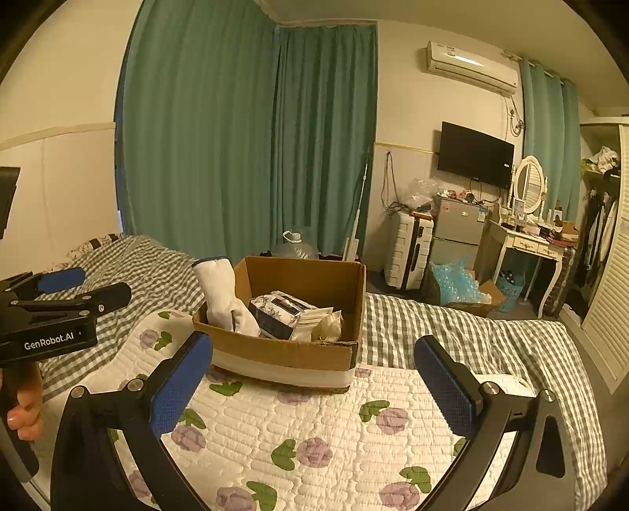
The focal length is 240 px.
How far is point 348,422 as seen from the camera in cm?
26.6

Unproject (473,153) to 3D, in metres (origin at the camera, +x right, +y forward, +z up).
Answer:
(1.309, 1.532, 0.907)

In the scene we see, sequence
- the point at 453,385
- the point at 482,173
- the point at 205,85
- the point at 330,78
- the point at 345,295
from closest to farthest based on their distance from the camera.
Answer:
1. the point at 453,385
2. the point at 345,295
3. the point at 205,85
4. the point at 482,173
5. the point at 330,78

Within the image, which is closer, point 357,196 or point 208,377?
point 208,377

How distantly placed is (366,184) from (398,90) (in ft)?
3.003

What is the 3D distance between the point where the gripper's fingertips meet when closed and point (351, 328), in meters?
0.301

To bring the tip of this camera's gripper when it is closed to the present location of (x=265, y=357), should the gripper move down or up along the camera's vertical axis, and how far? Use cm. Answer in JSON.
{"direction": "down", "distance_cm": 7.8}

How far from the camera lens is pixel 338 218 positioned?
7.242 feet

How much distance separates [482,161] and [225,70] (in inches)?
81.27

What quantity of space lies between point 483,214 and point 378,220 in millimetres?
915

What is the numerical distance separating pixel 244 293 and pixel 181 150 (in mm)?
1070

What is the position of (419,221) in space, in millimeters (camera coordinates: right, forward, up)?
(728, 1556, 292)

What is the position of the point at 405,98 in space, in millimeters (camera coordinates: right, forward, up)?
(771, 1594, 1394)

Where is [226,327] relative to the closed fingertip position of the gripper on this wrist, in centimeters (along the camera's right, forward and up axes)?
(-11.0, 15.1, -4.3)

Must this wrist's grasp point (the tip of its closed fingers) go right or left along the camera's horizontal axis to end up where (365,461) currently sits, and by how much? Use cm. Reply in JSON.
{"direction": "right", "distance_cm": 6.0}

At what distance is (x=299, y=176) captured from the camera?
2.120 m

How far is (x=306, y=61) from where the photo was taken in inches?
66.12

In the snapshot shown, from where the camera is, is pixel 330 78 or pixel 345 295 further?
pixel 330 78

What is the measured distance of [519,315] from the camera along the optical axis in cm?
149.7

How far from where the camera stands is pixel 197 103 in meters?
1.030

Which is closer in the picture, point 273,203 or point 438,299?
point 438,299

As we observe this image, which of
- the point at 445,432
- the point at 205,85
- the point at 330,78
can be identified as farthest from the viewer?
the point at 330,78

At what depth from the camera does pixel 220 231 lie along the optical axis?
157.3cm

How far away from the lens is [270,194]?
2.180 meters

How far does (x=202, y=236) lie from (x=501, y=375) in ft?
5.098

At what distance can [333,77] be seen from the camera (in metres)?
1.687

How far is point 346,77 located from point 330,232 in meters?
1.492
